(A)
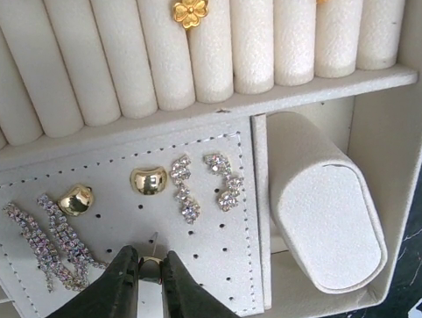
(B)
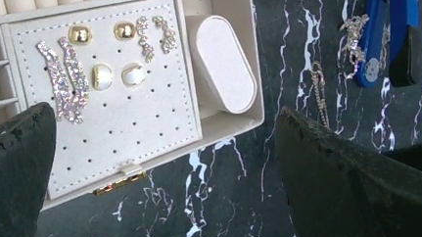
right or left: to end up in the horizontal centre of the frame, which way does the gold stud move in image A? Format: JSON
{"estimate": "right"}
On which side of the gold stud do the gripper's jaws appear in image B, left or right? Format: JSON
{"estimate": "right"}
